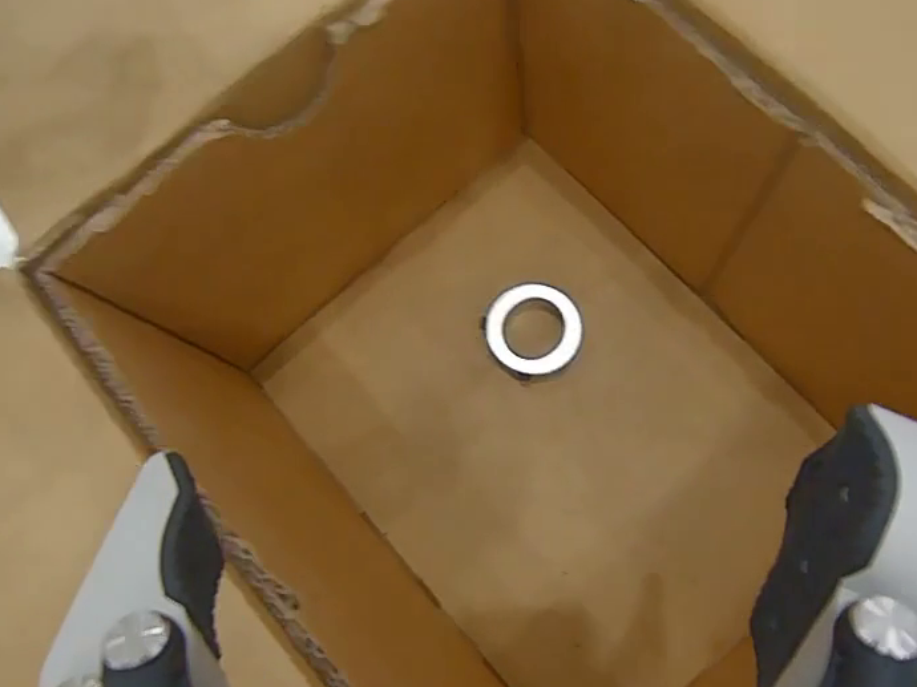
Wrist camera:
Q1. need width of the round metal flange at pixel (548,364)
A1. about 2.1 in

